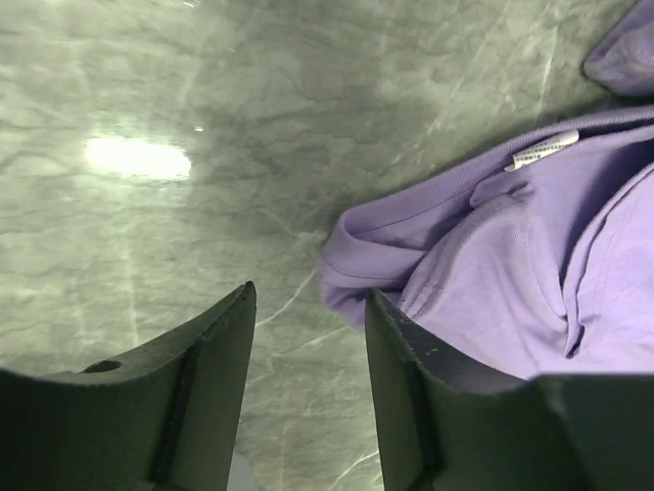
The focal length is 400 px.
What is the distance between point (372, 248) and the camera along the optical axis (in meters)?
0.18

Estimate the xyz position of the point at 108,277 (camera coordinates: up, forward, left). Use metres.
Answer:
(-0.013, 0.174, 0.095)

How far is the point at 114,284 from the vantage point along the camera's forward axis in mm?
176

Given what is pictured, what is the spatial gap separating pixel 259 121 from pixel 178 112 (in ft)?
0.09

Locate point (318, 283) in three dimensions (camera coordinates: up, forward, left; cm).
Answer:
(-1.7, 19.6, 0.4)

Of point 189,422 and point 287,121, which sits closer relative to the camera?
point 189,422

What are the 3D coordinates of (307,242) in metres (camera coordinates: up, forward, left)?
(0.002, 0.182, 0.008)

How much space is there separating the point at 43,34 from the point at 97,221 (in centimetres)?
6.6

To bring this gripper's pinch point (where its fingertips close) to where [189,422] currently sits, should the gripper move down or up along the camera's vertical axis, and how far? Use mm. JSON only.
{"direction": "down", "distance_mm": 18}

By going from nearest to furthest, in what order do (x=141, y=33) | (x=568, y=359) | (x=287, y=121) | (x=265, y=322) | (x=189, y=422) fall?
(x=189, y=422)
(x=141, y=33)
(x=287, y=121)
(x=265, y=322)
(x=568, y=359)

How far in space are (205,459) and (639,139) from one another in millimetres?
192

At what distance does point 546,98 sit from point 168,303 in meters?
0.19

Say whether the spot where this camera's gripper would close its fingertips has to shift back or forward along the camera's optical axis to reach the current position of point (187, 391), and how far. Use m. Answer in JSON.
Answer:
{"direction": "back", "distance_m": 0.071}

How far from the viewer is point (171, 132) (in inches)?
5.75

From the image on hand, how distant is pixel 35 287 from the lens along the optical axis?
17.0cm

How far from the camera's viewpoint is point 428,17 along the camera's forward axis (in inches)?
5.53

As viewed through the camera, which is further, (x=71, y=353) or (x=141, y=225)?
(x=71, y=353)

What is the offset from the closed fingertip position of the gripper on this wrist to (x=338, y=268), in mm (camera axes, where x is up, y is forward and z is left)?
(8, 35, -12)

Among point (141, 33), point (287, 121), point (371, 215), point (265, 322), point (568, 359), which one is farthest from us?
point (568, 359)

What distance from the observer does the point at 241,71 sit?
139 millimetres

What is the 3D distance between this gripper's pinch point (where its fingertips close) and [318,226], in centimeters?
4.0

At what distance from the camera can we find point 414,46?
0.14 m

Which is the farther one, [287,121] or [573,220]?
[573,220]

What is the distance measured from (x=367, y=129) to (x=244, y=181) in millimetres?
53

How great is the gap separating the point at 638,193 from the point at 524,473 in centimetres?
18.7

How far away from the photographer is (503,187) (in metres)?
0.17

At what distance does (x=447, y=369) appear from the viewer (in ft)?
0.25
